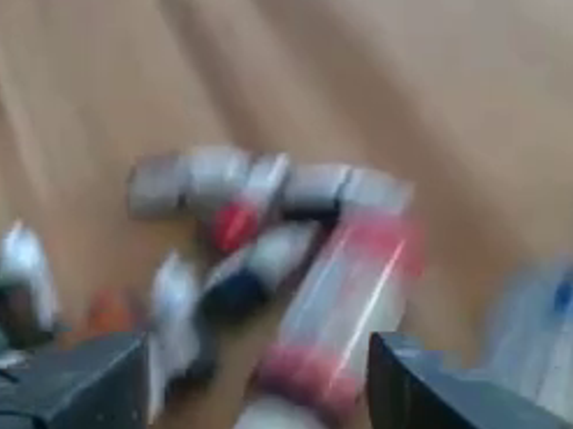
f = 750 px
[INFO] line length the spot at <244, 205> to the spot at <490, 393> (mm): 211
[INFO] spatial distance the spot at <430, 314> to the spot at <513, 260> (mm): 42
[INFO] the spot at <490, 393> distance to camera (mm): 86
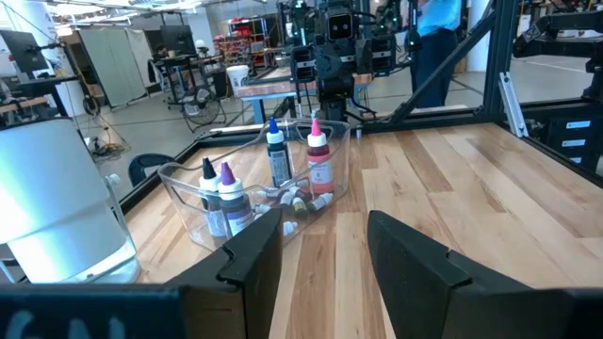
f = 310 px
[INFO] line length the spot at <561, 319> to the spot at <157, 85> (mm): 4386
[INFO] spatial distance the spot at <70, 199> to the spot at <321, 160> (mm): 300
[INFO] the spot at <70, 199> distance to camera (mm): 300
